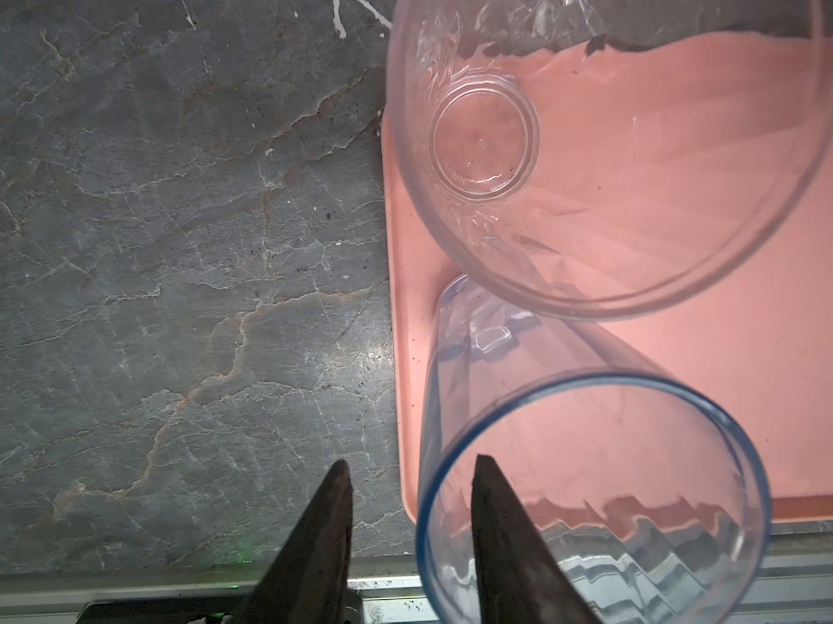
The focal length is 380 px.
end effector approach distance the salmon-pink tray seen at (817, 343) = 12.4 centimeters
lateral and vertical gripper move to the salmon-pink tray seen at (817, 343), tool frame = 25.1 centimeters to the right and 5.5 centimeters down
